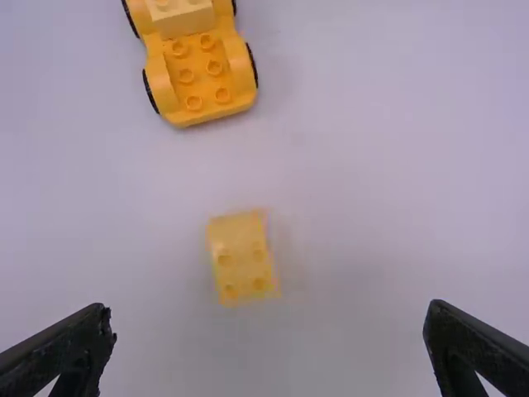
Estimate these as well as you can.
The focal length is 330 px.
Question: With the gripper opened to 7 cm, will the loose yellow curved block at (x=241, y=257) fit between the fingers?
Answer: yes

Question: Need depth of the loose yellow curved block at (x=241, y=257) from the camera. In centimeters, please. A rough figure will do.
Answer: around 17 cm

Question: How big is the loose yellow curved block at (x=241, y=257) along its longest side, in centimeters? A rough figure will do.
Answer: around 5 cm

